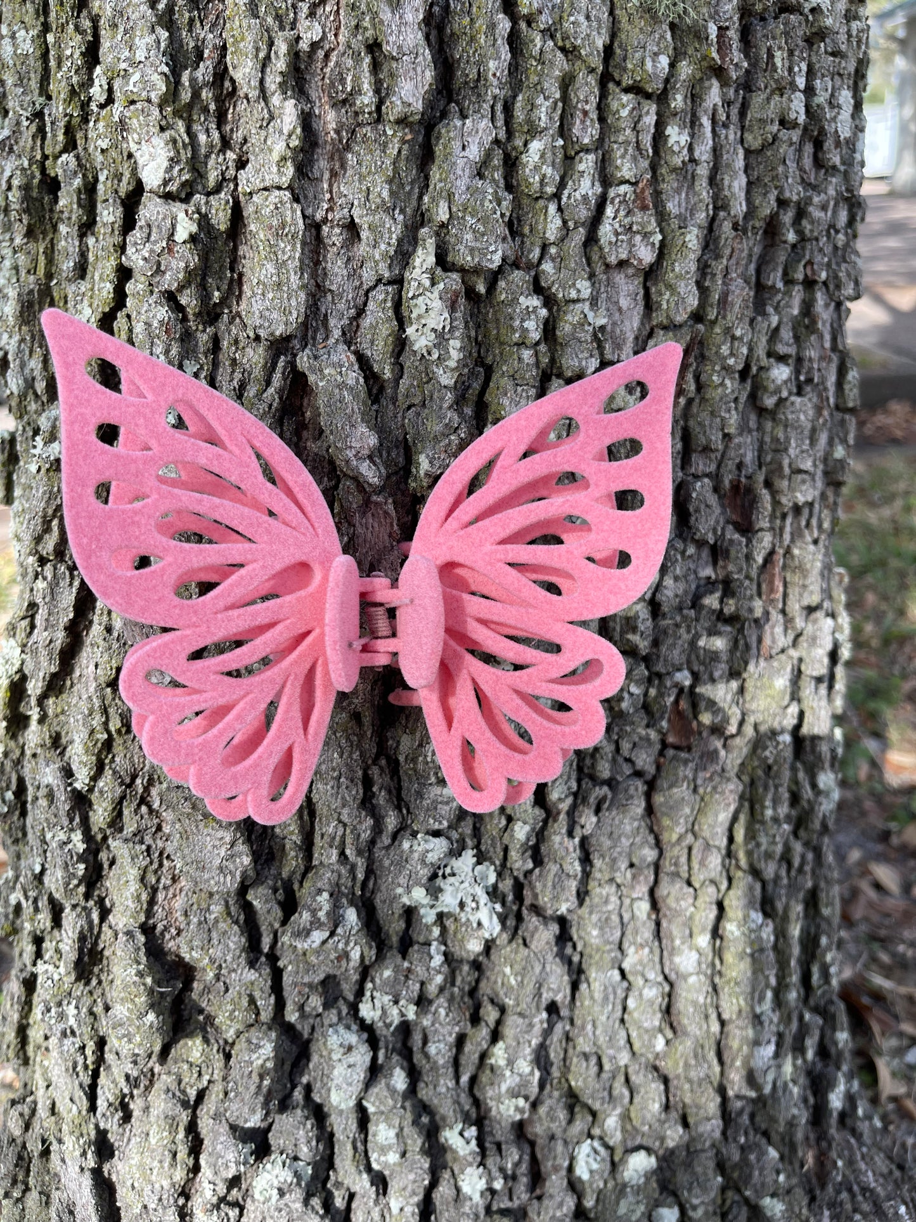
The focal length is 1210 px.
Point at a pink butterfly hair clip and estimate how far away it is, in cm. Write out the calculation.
Location: (300, 598)
Opposite edges: (76, 559), (638, 593)
Size in pixels = sqrt((638 - 76)**2 + (593 - 559)**2) = 563 px
Physical size ~ 11.9 cm
Depth = focal length * physical size / size in pixels = 1210 * 11.9 / 563 = 25.6 cm
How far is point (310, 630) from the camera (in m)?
0.26
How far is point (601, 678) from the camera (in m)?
0.26
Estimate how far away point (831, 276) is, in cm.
32.2
